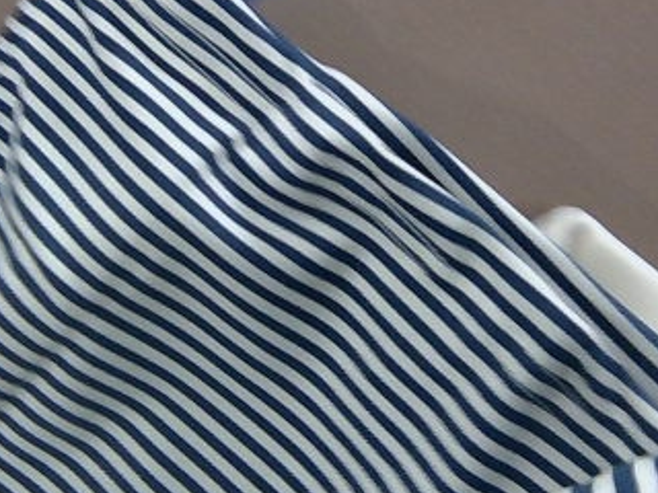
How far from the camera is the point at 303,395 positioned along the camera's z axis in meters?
0.251

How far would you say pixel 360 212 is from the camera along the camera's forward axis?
0.793ft

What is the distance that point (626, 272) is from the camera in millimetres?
236

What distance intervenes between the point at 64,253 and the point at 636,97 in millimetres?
151

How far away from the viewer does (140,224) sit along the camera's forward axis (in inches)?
9.58

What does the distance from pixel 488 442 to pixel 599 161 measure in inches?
2.95

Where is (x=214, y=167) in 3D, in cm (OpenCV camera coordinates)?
(-3.0, -2.1, 24.6)

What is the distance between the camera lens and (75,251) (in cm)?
24.4

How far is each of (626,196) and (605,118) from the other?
2.0 cm

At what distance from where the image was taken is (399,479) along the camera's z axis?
245 mm

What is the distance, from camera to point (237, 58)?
248mm

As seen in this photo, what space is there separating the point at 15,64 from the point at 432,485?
6.24 inches

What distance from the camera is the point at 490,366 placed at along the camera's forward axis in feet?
0.777

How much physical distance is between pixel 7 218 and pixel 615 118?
16.2cm

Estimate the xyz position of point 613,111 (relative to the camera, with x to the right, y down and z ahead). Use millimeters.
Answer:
(71, -34, 242)

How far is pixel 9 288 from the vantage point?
25.0 centimetres

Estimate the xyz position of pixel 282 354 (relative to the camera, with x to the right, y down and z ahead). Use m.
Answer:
(-0.012, 0.028, 0.250)

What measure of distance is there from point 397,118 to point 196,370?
0.277 feet
